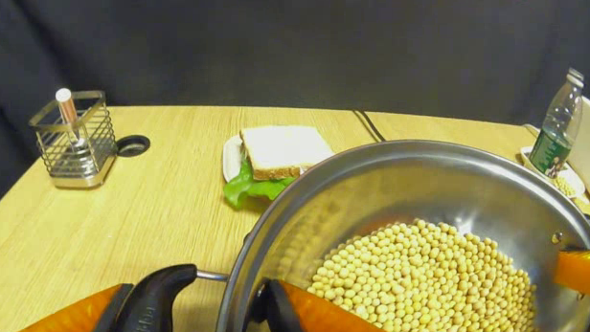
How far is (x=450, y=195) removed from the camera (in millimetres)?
227

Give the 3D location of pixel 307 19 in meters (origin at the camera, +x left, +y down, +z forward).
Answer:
(-0.039, -0.266, 0.446)

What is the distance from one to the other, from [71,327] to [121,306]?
2.5cm

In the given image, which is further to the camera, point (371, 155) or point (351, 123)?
point (351, 123)

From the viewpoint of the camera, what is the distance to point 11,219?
21.3 centimetres

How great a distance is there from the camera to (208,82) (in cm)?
50.7

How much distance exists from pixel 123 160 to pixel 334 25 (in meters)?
0.409

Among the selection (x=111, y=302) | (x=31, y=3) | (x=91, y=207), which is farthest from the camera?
(x=31, y=3)

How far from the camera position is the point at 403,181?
21.3 cm

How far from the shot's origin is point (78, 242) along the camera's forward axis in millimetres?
223

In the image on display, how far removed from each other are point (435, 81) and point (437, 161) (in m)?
0.427

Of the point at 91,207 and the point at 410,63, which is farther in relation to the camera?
the point at 410,63

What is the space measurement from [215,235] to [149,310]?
0.595ft

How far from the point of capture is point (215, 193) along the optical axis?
32.5 centimetres

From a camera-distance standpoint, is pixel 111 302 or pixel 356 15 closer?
pixel 111 302

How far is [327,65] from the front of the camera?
1.670ft

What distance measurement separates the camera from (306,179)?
16.6 cm

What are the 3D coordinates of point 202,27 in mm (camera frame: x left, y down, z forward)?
(136, -259, 431)

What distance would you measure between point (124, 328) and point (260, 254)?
0.068m

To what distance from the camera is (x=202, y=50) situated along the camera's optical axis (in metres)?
0.461

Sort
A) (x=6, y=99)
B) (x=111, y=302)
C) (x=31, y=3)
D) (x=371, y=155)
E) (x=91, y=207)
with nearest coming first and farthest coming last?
(x=111, y=302) < (x=371, y=155) < (x=91, y=207) < (x=31, y=3) < (x=6, y=99)

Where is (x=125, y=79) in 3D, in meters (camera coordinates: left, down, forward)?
(0.304, -0.186, 0.476)

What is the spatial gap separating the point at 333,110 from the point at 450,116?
28.9cm
